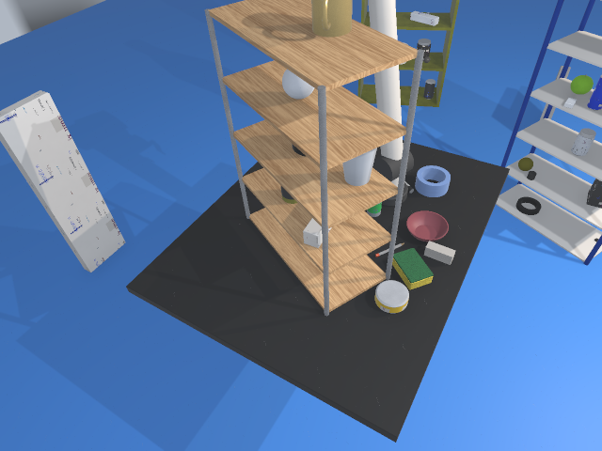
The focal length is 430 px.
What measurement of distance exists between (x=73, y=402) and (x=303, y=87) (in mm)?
1493

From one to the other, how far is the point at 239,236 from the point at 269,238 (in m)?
0.10

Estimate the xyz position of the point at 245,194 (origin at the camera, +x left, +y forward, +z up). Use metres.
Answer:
(0.169, 1.299, 0.095)

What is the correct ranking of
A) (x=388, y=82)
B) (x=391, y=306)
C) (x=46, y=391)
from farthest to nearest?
(x=46, y=391) > (x=388, y=82) > (x=391, y=306)

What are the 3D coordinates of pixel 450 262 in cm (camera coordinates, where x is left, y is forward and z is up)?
(-41.3, 119.2, -10.3)

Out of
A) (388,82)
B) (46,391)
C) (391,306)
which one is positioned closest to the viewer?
(391,306)

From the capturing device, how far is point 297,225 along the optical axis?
1110mm

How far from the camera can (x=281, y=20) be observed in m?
0.87

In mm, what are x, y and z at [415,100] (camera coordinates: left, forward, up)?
(-210, 791, 231)

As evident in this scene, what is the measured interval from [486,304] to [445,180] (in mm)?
748

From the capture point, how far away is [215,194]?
2.45 metres

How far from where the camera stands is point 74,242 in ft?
6.38

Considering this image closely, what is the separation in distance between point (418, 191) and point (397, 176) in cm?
15.5

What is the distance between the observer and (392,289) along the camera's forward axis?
1.11 meters

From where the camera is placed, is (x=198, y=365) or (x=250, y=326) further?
(x=198, y=365)

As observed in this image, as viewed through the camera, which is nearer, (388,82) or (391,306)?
(391,306)

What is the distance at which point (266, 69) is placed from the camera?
1056 millimetres

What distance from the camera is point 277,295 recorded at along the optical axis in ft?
3.80

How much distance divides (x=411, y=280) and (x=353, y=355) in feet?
0.83

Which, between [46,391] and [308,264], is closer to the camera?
[308,264]

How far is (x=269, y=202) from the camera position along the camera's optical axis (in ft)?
3.86

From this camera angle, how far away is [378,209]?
1330mm

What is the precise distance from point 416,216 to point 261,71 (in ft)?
2.03
